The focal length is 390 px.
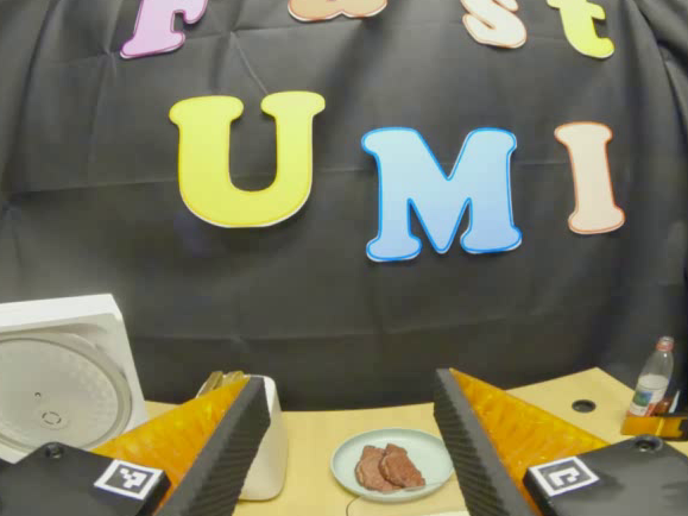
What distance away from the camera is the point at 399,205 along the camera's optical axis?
31.89 inches

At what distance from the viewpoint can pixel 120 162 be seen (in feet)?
2.487

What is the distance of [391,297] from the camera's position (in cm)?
83.9

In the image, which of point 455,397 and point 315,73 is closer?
point 455,397

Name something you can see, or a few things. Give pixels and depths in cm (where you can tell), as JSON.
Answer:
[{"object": "clear plastic water bottle", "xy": [650, 379]}, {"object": "white chopstick holder", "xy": [265, 455]}, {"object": "round pale-green plate", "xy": [393, 463], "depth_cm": 55.4}]

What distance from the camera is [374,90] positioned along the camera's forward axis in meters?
0.780

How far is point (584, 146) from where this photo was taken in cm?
77.7

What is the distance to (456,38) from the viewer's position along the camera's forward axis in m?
0.757

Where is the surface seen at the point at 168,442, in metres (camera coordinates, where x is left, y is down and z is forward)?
(0.054, 0.068, 0.097)

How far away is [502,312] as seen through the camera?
2.769 ft

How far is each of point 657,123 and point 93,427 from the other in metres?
1.438

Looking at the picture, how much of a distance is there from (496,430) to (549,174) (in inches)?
34.41

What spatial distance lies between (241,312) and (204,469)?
771 mm

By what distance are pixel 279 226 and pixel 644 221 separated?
96.7 cm

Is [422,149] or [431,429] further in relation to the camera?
[422,149]

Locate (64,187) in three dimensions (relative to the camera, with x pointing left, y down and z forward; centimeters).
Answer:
(69.6, -17.4, 74.0)

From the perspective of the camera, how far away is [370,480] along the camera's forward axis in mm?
528
